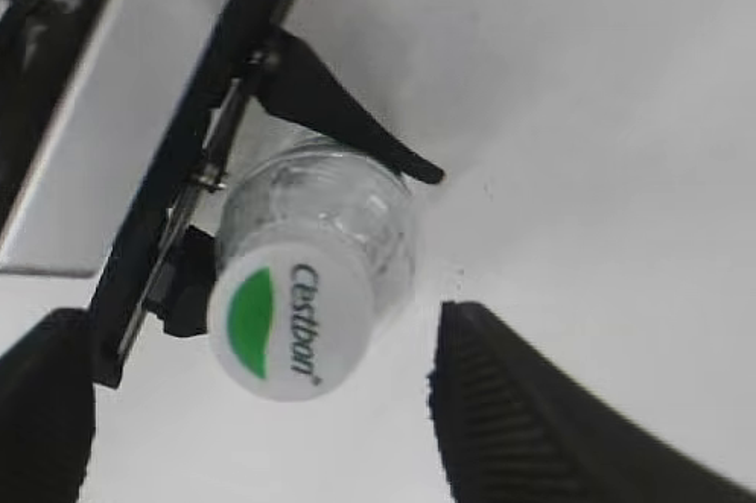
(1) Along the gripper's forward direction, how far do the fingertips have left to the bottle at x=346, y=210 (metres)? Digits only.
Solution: 0.076
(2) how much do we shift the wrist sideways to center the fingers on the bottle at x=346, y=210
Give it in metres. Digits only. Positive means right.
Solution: 0.022
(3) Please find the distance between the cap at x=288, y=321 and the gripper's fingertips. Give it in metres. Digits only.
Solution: 0.019
